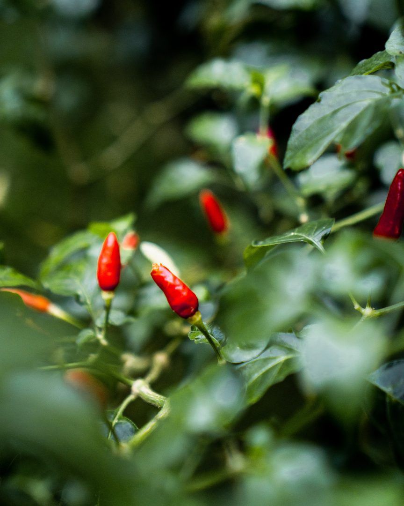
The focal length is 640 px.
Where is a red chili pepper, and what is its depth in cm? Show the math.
Location: (109, 264)
Opposite edges: (107, 291), (111, 232)
Size in pixels = √((111 - 107)² + (291 - 232)²) = 59 px
True size ≈ 2.3 cm
Depth = focal length × true size / size in pixels = 640 × 2.3 / 59 = 24.9 cm
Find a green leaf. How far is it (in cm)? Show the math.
Location: (337, 117)
Opposite edges: (284, 161), (386, 80)
Size in pixels = √((386 - 284)² + (161 - 80)²) = 130 px
True size ≈ 4.6 cm
Depth = focal length × true size / size in pixels = 640 × 4.6 / 130 = 22.6 cm
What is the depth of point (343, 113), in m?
0.227
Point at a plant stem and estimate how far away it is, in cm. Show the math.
Location: (289, 188)
Opposite edges: (269, 154), (308, 220)
Size in pixels = √((308 - 269)² + (220 - 154)²) = 77 px
True size ≈ 3.5 cm
Depth = focal length × true size / size in pixels = 640 × 3.5 / 77 = 29.1 cm
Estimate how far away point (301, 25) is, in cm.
35.6
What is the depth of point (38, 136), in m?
0.390
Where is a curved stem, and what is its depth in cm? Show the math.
Location: (358, 217)
Opposite edges: (331, 229), (384, 205)
Size in pixels = √((384 - 331)² + (229 - 205)²) = 58 px
True size ≈ 2.5 cm
Depth = focal length × true size / size in pixels = 640 × 2.5 / 58 = 27.6 cm
